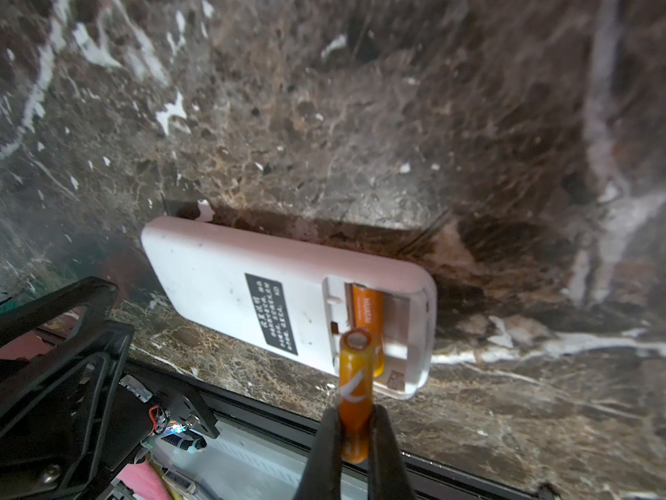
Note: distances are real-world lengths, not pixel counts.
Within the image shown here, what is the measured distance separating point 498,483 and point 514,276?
0.119 m

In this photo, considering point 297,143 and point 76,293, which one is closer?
point 297,143

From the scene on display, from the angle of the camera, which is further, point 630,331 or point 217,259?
point 217,259

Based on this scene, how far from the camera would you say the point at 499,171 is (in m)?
0.069

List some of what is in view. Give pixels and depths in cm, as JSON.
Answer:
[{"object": "remote control", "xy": [259, 303], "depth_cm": 11.3}]

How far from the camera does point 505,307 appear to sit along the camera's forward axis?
8.5cm

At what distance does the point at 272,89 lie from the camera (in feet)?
0.287

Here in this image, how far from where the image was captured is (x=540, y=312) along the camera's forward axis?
0.264 feet

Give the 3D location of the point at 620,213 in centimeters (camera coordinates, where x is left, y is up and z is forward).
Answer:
(-6.7, 0.8, 6.1)

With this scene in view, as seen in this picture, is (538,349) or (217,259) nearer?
(538,349)

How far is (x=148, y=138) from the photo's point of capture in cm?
12.4

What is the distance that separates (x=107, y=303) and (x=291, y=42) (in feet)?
0.514

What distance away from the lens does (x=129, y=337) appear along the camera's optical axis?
139 millimetres

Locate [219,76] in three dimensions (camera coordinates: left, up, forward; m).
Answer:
(0.036, 0.052, 0.094)

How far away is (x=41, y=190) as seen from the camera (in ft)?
0.643

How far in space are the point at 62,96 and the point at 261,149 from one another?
0.107 meters

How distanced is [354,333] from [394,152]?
4.9 cm

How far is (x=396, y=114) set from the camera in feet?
0.243
